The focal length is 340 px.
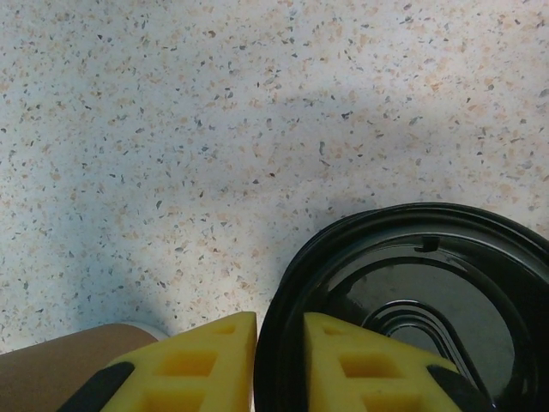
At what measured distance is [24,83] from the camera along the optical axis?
190 millimetres

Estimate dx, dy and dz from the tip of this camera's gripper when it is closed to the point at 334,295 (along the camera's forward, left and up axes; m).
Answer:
(0.003, -0.016, 0.008)

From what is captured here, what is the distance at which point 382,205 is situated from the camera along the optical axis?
149 mm

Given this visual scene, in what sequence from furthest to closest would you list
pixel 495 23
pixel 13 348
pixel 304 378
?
pixel 13 348, pixel 495 23, pixel 304 378

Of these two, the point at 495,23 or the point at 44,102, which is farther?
the point at 44,102

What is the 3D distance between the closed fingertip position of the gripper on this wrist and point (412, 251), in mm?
43

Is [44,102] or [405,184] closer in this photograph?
[405,184]

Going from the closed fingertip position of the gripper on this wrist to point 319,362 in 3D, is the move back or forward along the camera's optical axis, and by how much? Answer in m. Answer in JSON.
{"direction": "back", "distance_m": 0.030}

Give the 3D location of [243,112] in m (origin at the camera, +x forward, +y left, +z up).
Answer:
(0.163, 0.015, 0.045)

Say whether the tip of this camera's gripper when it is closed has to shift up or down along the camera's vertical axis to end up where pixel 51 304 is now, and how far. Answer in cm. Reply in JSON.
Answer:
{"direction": "down", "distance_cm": 2.0}

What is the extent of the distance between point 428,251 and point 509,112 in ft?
0.295

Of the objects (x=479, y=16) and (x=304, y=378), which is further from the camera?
(x=479, y=16)

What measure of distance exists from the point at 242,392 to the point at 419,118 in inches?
5.17

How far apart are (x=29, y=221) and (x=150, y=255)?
0.078 m

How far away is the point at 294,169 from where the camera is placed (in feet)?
0.516

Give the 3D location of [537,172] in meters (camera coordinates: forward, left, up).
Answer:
(0.137, -0.109, 0.014)

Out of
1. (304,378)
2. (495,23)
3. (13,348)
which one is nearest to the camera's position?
(304,378)

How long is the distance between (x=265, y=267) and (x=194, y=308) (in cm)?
4.2

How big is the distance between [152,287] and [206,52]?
122mm

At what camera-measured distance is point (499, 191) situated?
0.140 metres

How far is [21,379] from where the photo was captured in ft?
0.307

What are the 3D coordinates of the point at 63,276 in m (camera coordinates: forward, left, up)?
(0.179, 0.114, -0.039)

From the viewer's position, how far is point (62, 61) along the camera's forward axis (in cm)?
18.6

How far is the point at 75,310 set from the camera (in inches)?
6.97

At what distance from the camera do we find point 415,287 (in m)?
0.099

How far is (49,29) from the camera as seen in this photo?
0.618 ft
